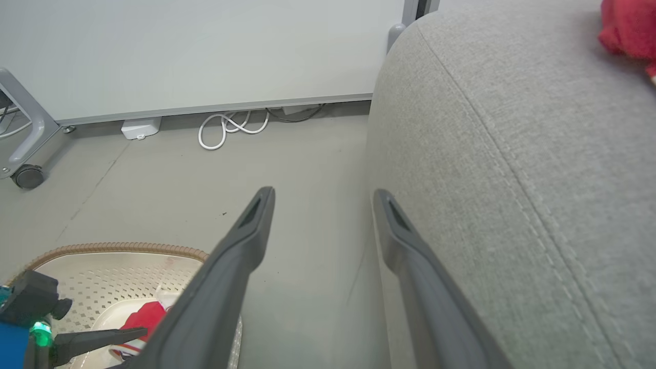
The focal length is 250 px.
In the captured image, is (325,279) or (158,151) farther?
(158,151)

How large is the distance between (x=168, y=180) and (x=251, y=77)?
0.320 m

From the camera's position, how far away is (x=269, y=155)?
0.635 metres

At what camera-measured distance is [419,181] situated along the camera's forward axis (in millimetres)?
184

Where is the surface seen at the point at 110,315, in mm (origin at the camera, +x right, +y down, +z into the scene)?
(-346, 214, 386)

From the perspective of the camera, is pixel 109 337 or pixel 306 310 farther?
pixel 306 310

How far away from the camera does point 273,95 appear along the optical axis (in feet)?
2.112

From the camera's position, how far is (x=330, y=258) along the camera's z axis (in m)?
0.451

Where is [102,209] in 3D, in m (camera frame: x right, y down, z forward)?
(-0.502, 0.060, 0.546)

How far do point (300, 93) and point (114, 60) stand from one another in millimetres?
434

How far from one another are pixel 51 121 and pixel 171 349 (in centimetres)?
96.9

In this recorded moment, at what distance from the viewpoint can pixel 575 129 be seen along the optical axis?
0.390ft

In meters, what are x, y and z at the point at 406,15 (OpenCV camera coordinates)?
(0.171, -0.356, 0.520)

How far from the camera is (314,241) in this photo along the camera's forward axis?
474 mm

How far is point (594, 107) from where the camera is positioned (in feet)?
0.403

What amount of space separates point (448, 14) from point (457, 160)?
204 mm

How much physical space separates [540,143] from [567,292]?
0.238ft

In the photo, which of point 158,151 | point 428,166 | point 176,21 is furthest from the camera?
point 158,151

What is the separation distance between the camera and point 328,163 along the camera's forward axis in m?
0.606

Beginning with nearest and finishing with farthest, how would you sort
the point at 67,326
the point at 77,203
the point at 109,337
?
the point at 109,337
the point at 67,326
the point at 77,203

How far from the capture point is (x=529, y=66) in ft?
0.521

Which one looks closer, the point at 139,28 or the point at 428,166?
the point at 428,166

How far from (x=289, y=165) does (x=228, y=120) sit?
261 mm
